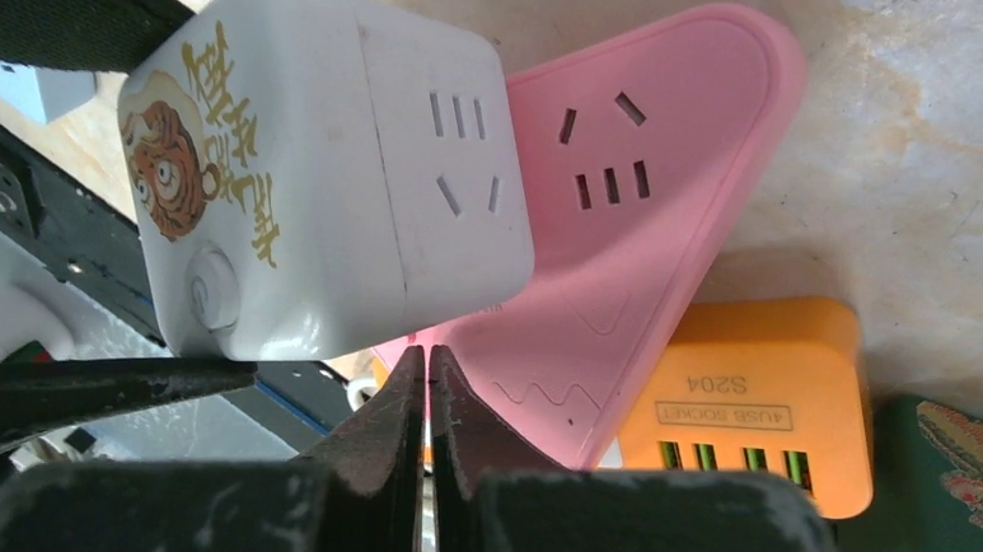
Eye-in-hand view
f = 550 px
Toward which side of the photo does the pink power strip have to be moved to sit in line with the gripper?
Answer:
left
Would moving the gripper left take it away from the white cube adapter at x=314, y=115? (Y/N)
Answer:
N
